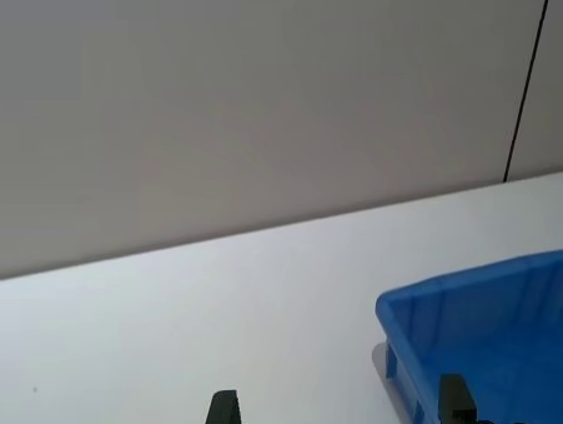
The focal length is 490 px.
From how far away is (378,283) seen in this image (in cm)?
43.2

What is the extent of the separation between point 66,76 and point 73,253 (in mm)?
166

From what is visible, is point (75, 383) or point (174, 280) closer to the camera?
point (75, 383)

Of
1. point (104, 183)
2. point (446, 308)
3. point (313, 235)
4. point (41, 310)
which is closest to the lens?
point (446, 308)

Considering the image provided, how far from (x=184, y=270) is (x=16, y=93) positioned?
18.9 centimetres

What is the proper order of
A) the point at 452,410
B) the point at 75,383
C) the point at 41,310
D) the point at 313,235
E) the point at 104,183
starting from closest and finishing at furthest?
the point at 452,410, the point at 75,383, the point at 41,310, the point at 104,183, the point at 313,235

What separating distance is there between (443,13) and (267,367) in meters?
0.335

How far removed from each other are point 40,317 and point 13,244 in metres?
0.083

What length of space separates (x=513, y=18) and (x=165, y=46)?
0.313 metres

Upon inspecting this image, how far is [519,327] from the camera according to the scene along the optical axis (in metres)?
0.376

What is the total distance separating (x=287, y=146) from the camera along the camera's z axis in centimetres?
46.6

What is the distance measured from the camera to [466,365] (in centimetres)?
35.0

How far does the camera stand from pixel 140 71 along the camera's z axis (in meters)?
0.399

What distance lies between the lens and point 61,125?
0.407 meters

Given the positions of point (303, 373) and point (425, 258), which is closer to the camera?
point (303, 373)

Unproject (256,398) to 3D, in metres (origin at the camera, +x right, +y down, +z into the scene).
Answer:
(-0.018, 0.134, 0.350)

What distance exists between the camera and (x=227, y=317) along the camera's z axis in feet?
1.329

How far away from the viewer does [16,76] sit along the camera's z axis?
380 millimetres

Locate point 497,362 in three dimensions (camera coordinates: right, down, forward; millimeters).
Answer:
(163, 113, 354)

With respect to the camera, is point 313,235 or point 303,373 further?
point 313,235

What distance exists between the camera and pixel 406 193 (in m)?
0.531

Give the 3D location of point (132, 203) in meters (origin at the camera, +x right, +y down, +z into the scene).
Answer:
(-0.134, -0.007, 0.459)

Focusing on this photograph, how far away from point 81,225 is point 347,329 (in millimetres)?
256
